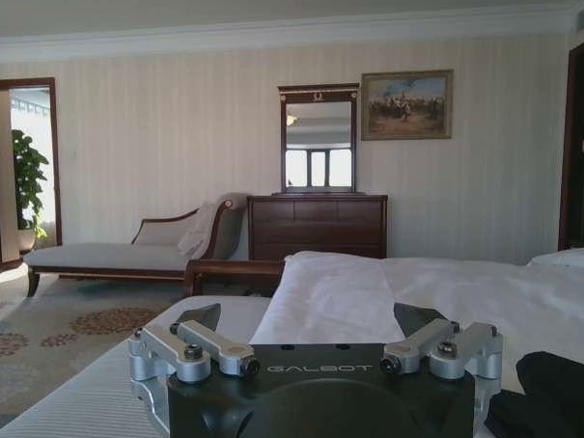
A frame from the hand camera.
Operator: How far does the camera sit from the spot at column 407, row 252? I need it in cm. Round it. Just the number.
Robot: 346
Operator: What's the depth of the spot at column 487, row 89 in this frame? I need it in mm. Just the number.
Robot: 3297
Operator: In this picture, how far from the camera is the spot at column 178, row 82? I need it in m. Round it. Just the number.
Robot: 3.59
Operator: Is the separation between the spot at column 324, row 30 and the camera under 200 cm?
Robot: no
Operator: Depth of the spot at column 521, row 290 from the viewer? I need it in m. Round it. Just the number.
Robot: 1.04
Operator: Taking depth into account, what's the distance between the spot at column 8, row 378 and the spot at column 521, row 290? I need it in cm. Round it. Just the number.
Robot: 217
